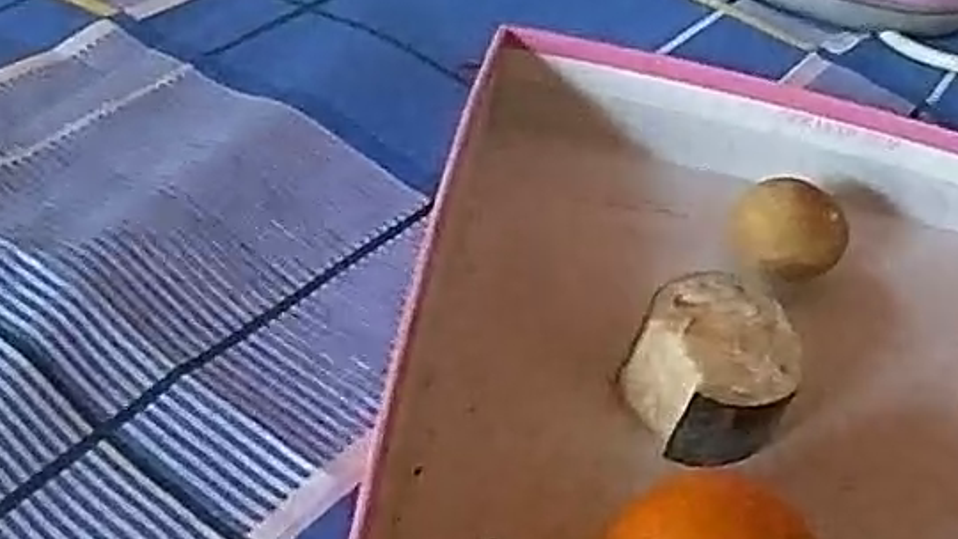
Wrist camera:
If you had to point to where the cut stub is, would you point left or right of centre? right
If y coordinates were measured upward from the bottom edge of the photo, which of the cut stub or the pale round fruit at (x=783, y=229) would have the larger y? the pale round fruit
